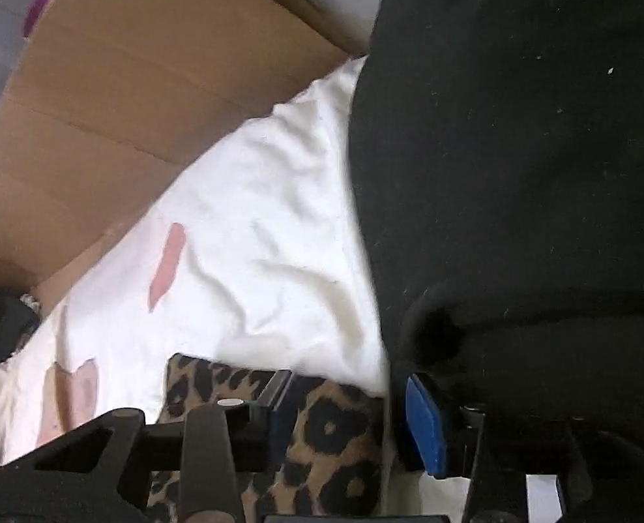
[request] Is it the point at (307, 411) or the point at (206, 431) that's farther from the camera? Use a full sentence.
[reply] Of the pair the point at (307, 411) and the point at (206, 431), the one farther out is the point at (307, 411).
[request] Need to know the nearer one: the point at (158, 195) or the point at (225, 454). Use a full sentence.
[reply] Comparing the point at (158, 195) and the point at (225, 454), the smaller distance from the camera belongs to the point at (225, 454).
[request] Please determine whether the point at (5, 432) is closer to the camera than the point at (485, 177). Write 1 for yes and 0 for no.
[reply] 0
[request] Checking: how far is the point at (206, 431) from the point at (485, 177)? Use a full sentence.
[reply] Taking depth into account, the point at (206, 431) and the point at (485, 177) are 4.5 inches apart.
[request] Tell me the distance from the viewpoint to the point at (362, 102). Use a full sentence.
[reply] The point at (362, 102) is at a depth of 8.9 inches.
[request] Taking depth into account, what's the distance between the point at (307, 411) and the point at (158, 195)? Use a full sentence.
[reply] As the crow flies, the point at (307, 411) to the point at (158, 195) is 14.1 inches.
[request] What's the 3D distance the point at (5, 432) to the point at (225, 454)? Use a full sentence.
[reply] The direct distance between the point at (5, 432) and the point at (225, 454) works out to 25.9 inches.
